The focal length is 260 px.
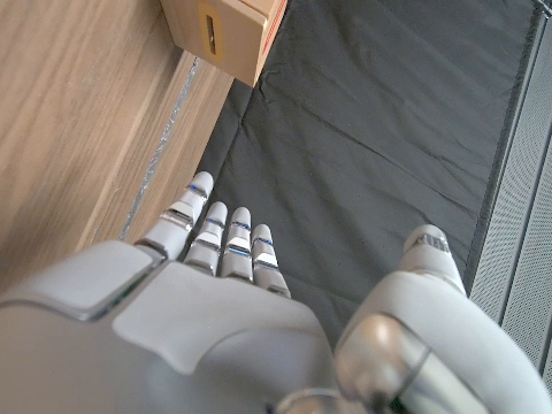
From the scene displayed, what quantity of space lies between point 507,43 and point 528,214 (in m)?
0.943

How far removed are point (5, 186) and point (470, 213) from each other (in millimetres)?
1005

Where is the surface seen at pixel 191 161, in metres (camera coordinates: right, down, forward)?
(-0.161, -0.079, 0.486)

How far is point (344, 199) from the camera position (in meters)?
0.704

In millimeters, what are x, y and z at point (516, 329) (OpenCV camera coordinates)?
(1167, 551, 1249)

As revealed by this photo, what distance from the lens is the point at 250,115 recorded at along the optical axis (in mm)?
662

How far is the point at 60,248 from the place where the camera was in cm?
19.6

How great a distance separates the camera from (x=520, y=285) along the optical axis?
1301mm

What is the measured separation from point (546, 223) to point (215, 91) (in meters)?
1.730

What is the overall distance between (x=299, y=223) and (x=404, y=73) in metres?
0.544

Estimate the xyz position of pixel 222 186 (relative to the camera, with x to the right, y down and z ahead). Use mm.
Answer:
(-133, -45, 630)

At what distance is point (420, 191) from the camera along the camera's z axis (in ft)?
2.514

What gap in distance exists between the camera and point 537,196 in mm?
1415

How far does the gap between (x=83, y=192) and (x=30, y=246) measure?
0.164 feet

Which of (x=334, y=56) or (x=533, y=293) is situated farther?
(x=533, y=293)

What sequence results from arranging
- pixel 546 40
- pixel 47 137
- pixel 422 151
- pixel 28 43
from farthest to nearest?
pixel 546 40 → pixel 422 151 → pixel 47 137 → pixel 28 43

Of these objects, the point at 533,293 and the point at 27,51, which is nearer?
the point at 27,51

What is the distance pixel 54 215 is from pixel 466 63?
3.658 ft

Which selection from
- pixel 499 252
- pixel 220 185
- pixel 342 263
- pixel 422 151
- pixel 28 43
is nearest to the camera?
pixel 28 43

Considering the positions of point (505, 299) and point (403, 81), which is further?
point (505, 299)

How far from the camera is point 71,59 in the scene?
14.6cm

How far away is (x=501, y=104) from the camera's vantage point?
87.6 cm

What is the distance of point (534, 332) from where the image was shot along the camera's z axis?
1.193m
